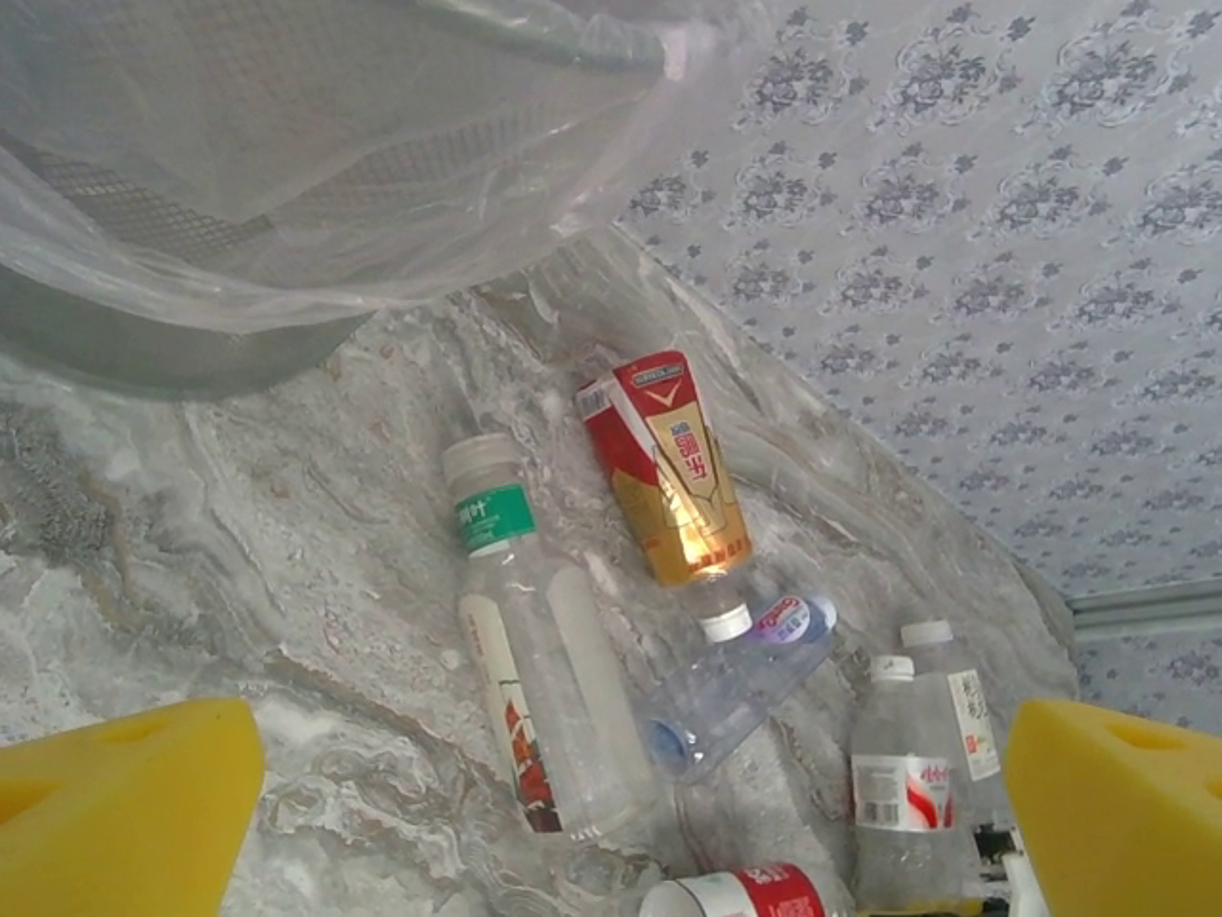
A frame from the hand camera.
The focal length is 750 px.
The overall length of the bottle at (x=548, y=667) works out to 203 mm.
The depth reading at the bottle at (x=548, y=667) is 359 mm.
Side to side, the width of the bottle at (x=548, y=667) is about 63 mm.
